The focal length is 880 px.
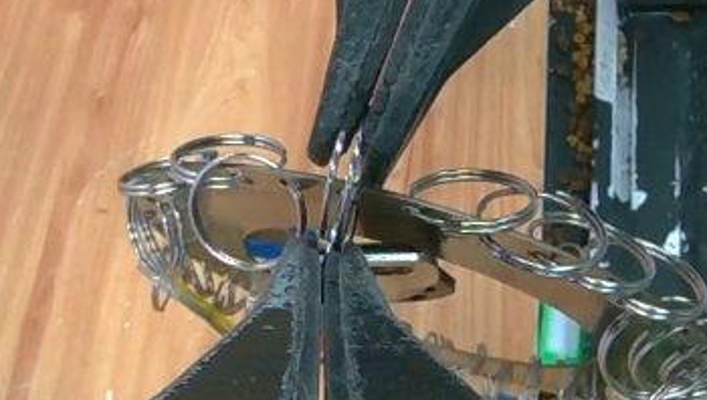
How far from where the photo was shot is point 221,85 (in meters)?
0.502

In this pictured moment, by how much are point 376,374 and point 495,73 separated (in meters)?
0.391

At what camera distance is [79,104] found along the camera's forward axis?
52.1cm

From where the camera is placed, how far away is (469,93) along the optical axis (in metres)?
0.464

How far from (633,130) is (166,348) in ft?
0.851

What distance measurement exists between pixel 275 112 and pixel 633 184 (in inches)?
7.61

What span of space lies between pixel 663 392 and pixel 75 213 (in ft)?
1.259

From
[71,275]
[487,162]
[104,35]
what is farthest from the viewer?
[104,35]

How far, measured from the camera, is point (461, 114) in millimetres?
461

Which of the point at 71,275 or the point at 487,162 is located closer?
the point at 487,162

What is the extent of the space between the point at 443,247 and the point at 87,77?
41.4cm

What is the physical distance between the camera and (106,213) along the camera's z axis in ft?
1.596

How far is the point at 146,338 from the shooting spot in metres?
0.453

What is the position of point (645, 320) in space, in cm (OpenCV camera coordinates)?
(5.6, 2.3, 17.2)

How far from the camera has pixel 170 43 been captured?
52.2cm

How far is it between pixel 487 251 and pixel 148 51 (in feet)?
1.328

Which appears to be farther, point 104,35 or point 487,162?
point 104,35

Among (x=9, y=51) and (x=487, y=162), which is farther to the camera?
(x=9, y=51)

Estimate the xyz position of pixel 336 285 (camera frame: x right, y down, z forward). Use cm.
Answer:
(-0.2, 1.2, 12.1)

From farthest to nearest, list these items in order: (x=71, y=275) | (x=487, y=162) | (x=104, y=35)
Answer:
(x=104, y=35) → (x=71, y=275) → (x=487, y=162)

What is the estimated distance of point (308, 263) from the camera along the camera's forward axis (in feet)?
0.431

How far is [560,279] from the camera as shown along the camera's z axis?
0.165m

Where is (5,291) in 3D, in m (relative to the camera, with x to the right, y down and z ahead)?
(-0.194, 0.051, 0.483)
